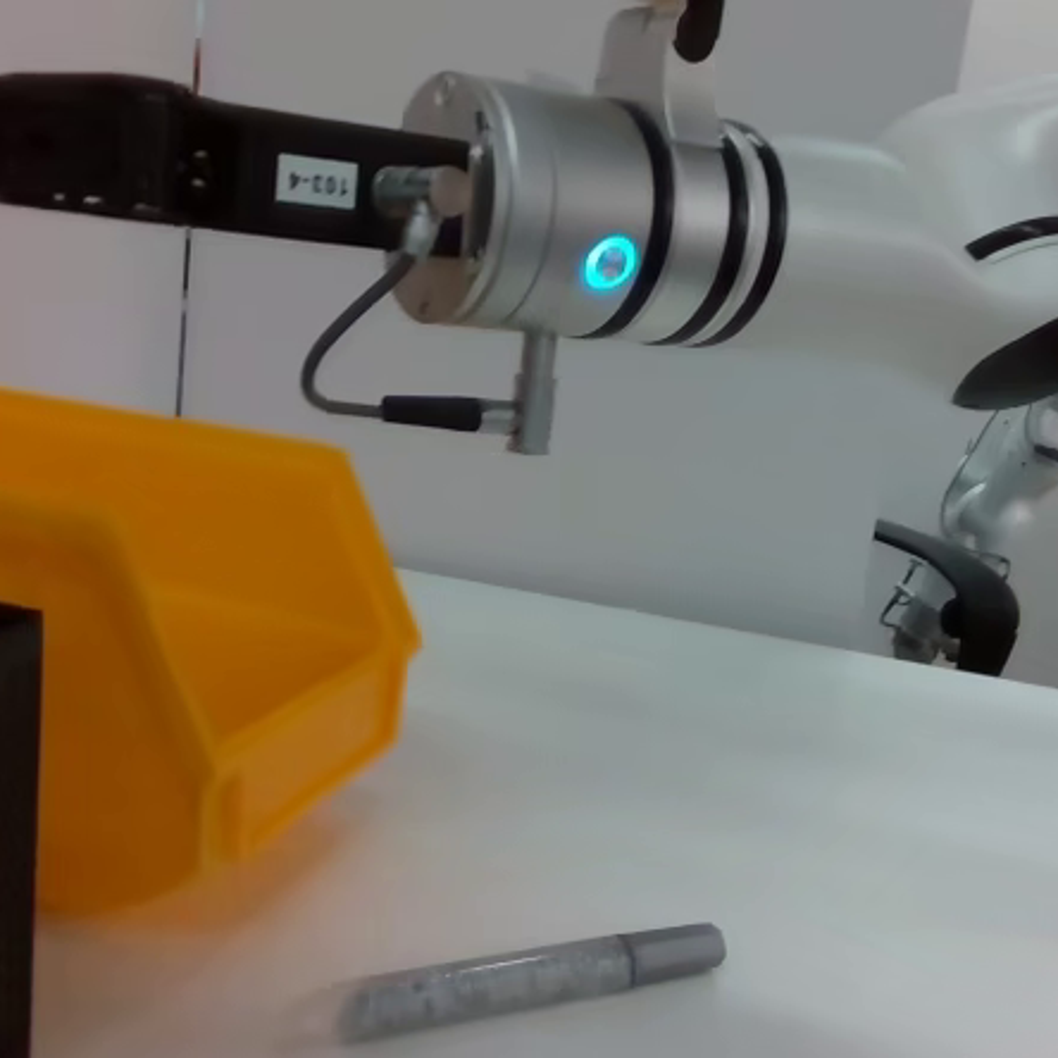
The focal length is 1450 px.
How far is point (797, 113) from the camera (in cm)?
74.3
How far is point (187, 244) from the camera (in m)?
0.835
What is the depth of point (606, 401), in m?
0.793
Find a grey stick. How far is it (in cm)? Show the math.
Location: (527, 982)
Edge pixels: (307, 1020), (723, 941)
Size in pixels = √((723 − 307)² + (1020 − 941)²) = 423 px
Real size ≈ 12.1 cm
Distance from the camera = focal length × real size ÷ size in pixels = 1450 × 12.1 ÷ 423 = 41.5 cm
